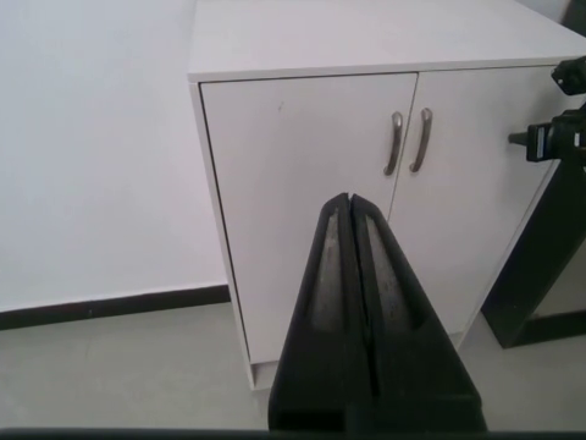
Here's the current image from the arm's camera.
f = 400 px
Question: Determine the distance from the handles at column 424, row 142 to the point at column 253, row 302. Give it in inches. Tell me briefly.
Answer: They're about 15.7 in apart.

Question: Tell me how far into the scene the handles at column 424, row 142 sits, measured from the camera. Give it in inches. Tell me briefly.
Answer: Looks like 20.9 in.

Question: Find the distance between the point at column 245, row 146 and the camera. Give it in inches. Tell me briefly.
Answer: 19.5 in, roughly.

Question: ok so the point at column 253, row 302 and the point at column 244, row 389, which one is further away from the camera in this shot
Tell me briefly.
Answer: I'd go with the point at column 244, row 389.

Question: So how far away from us is the point at column 194, row 307 in this picture? Give it in inches. Tell me briefly.
Answer: Its depth is about 46.4 in.

Question: Which is farther out, the point at column 177, row 154 or the point at column 217, row 148? Tell me briefly.
Answer: The point at column 177, row 154 is further.

Question: Tell me if the point at column 503, row 45 is nearer to the camera than 44 in. Yes or no?
Answer: Yes.

